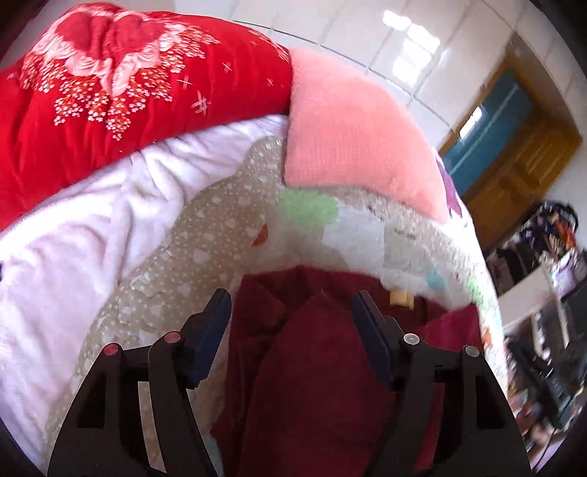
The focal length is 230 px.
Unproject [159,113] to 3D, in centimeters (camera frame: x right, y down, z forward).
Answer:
(-16.0, -15.3, 20.6)

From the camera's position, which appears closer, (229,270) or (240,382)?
(240,382)

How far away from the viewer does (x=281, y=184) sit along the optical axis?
313 mm

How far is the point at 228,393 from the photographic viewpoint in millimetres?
132

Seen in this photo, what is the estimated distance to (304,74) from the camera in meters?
0.36

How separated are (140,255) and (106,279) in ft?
0.14

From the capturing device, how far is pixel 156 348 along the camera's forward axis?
0.204 feet

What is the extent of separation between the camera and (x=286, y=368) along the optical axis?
15.0cm

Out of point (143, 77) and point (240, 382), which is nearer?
point (240, 382)

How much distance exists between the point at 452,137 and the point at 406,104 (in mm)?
938

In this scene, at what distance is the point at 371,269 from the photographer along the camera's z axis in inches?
11.22

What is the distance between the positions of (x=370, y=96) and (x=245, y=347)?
41.9 centimetres

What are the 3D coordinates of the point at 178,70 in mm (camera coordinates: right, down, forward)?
(-143, -214, 197)

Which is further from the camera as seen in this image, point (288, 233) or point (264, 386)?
point (288, 233)

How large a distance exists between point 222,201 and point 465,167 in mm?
3208

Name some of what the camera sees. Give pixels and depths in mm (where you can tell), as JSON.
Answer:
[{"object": "pink pillow", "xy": [352, 132], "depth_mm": 300}, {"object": "white sheet", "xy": [73, 235]}, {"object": "red flowered blanket", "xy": [117, 87]}, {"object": "small tan label", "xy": [399, 297], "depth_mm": 265}, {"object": "wooden door", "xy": [514, 165]}, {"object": "heart-patterned quilt", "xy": [219, 235], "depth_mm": 229}]

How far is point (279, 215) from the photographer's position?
27.7 cm

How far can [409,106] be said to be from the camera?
137.9 cm
